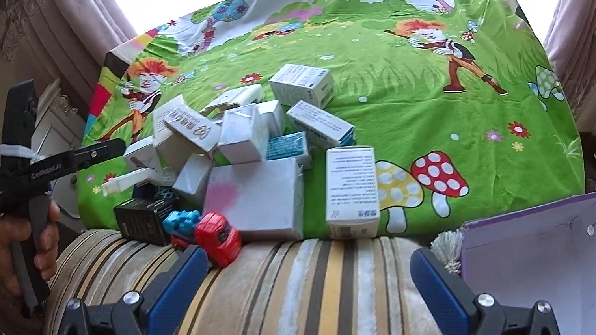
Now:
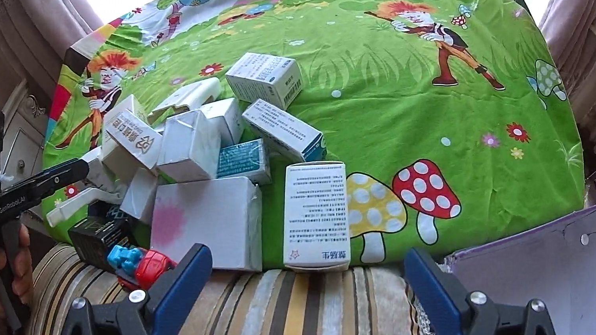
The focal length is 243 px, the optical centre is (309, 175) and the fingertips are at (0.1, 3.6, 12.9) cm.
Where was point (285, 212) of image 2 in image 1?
[327, 183]
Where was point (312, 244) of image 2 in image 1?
[349, 205]
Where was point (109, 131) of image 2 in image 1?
[166, 120]
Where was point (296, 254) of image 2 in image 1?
[337, 213]
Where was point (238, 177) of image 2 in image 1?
[286, 159]
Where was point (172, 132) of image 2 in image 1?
[231, 121]
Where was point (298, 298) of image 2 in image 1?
[336, 254]
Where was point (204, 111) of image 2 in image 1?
[257, 106]
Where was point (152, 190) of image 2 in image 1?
[206, 171]
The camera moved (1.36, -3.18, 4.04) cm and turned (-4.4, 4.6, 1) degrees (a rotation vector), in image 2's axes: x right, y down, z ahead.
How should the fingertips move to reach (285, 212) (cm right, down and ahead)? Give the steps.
Same point in image 1: (327, 183)
Lens distortion: small
With the camera's turn undone = (327, 183) rotated by (4.4, -4.6, -1) degrees = (307, 164)
Shift in y = 164 - 212 = -48 px
Pixels from centre = 164 - 175 = -11 px
Depth = (focal length × move down - pixels from centre × move ahead) / shift = (243 × (-3.18) - (-11) × 4.04) / (-48) = (-772.74 - (-44.44)) / (-48) = -728.3 / (-48) = 15.2 cm
Right of the camera = (x - centre x) × depth / focal length = (285 - 309) × 15.2 / 243 = -1.5 cm
Down from the camera = (y - centre y) × depth / focal length = (212 - 175) × 15.2 / 243 = 2.3 cm
Offset = (right, down, depth) - fingertips = (-1.5, 2.3, 15.2) - (0.1, 3.6, 12.9) = (-1.6, -1.3, 2.3) cm
Would closing now pinch that exact spot? no
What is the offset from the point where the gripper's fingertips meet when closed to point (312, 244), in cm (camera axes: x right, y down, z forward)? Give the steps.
Same point in image 1: (349, 205)
Lens distortion: small
With the camera's turn undone = (349, 205) rotated by (4.4, -4.6, -1) degrees = (329, 185)
Shift in y = 185 - 244 = -59 px
Pixels from centre = 185 - 175 = 10 px
Depth = (focal length × move down - pixels from centre × move ahead) / shift = (243 × (-3.18) - 10 × 4.04) / (-59) = (-772.74 - 40.4) / (-59) = -813.14 / (-59) = 13.8 cm
Right of the camera = (x - centre x) × depth / focal length = (312 - 309) × 13.8 / 243 = 0.2 cm
Down from the camera = (y - centre y) × depth / focal length = (244 - 175) × 13.8 / 243 = 3.9 cm
Offset = (right, down, depth) - fingertips = (0.2, 3.9, 13.8) - (0.1, 3.6, 12.9) = (0.1, 0.3, 0.9) cm
Would closing now pinch that exact spot? maybe
